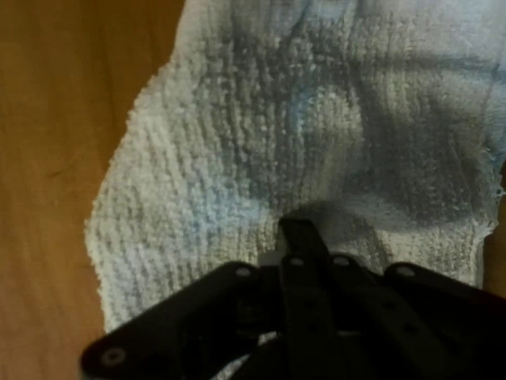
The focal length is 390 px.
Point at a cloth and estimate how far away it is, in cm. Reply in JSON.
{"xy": [327, 111], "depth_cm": 16.3}
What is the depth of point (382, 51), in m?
0.166
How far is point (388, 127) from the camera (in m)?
0.171
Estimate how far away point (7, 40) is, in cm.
14.5
